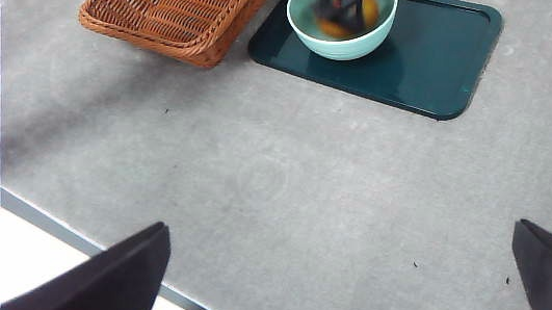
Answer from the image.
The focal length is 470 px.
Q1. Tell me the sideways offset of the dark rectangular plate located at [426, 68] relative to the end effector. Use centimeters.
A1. Close to 9.3 centimetres to the right.

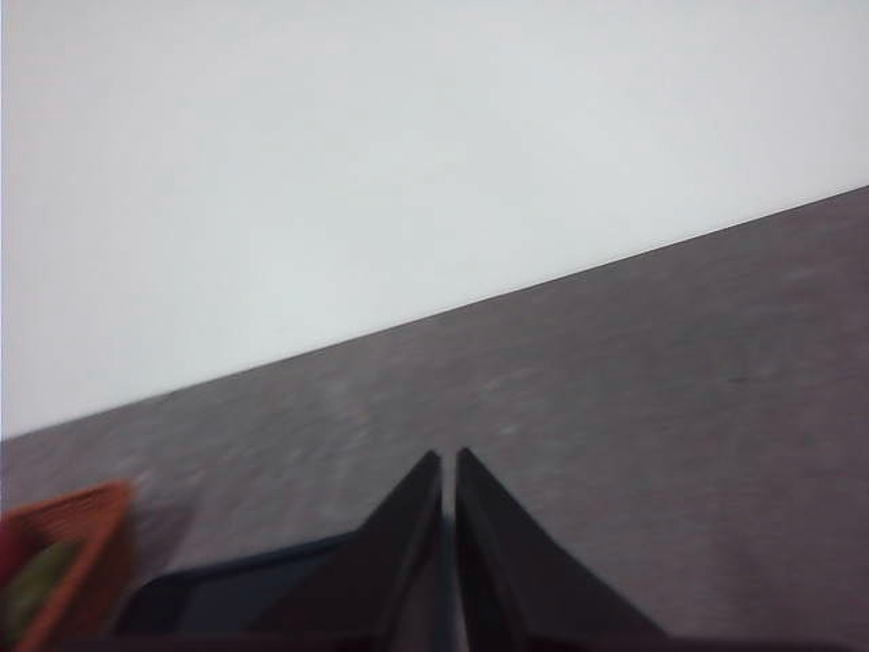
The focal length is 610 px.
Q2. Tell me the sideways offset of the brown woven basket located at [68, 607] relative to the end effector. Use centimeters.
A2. Close to 26.5 centimetres to the left.

